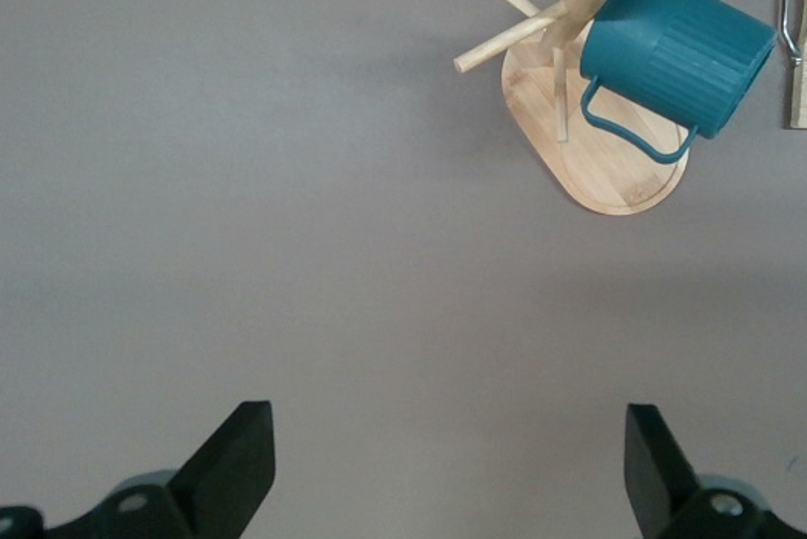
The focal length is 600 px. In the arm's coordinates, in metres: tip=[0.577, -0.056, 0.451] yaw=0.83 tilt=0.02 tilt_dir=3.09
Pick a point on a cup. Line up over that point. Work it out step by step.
Cup: at (668, 45)
Going straight down, the gripper lands at: (482, 241)
Offset right in the image ≈ 0.116 m
Offset up in the image ≈ 0.144 m
Image right, in the arm's axes = (cos(yaw), sin(yaw)) = (cos(0.83), sin(0.83)) = (0.675, 0.738)
Image up, in the arm's axes = (-sin(yaw), cos(yaw)) = (-0.738, 0.675)
Move = offset right × image right + offset up × image up = 0.116 × (0.675, 0.738) + 0.144 × (-0.738, 0.675) = (-0.028, 0.183) m
Target = tip + move = (0.577, -0.056) + (-0.028, 0.183) = (0.549, 0.127) m
Distance to move = √((-0.028)² + 0.183²) = 0.185 m
Lined up already (within 0.02 m)? 0.185 ≥ 0.02, so no
